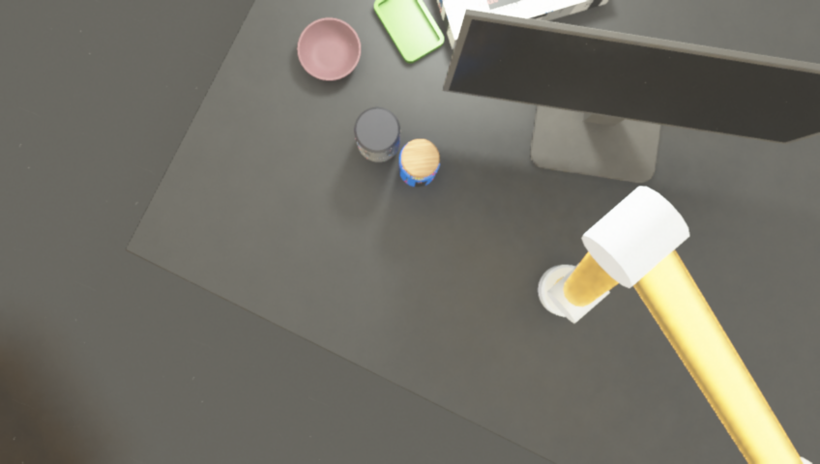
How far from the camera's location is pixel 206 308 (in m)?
1.851

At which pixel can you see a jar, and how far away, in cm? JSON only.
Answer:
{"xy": [419, 162], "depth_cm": 109.0}

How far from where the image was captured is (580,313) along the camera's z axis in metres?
1.092

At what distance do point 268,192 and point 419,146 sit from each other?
0.960ft

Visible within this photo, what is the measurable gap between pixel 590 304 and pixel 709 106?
13.37 inches

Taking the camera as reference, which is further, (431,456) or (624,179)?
(431,456)

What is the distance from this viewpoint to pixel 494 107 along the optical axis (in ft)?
4.019

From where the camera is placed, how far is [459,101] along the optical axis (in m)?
1.224

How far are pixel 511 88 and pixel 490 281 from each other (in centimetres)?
34.7

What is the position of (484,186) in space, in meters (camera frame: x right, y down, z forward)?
(0.131, -0.080, 1.219)

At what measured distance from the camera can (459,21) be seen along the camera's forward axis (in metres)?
1.174

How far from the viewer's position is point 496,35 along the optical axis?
2.684 ft

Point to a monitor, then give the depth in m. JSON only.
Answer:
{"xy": [627, 91], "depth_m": 0.964}

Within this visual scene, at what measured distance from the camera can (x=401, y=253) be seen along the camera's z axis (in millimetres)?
1211

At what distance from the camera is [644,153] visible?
3.997ft

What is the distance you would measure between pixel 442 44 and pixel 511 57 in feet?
1.176

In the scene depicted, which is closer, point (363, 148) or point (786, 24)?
point (363, 148)

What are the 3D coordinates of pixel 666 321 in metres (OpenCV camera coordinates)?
(0.253, 0.088, 0.689)

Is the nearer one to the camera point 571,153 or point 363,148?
point 363,148
